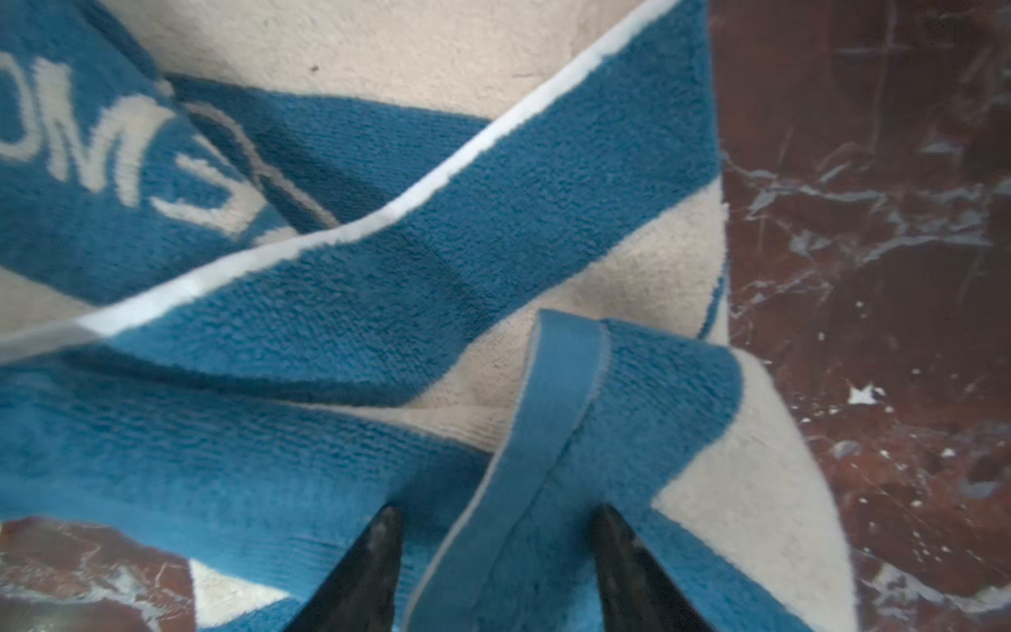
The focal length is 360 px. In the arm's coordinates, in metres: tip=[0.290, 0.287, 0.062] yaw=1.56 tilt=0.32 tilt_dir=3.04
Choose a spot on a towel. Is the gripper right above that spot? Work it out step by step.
Towel: at (363, 242)
Spot straight below the gripper: (485, 436)
Error right in the picture ≈ -0.037 m
Error up in the picture ≈ 0.070 m
Picture right, in the arm's axes = (cos(yaw), sin(yaw)) = (cos(1.56), sin(1.56)) = (0.011, 1.000)
Picture up, in the arm's axes = (-sin(yaw), cos(yaw)) = (-1.000, 0.011)
Move = error right × picture right + error up × picture up = -0.037 × (0.011, 1.000) + 0.070 × (-1.000, 0.011) = (-0.070, -0.036) m
Target = tip + move = (0.290, 0.287) + (-0.070, -0.036) = (0.220, 0.251) m
Length of the move = √((-0.070)² + (-0.036)²) = 0.079 m
Lined up (within 0.02 m)? 0.079 ≥ 0.02, so no
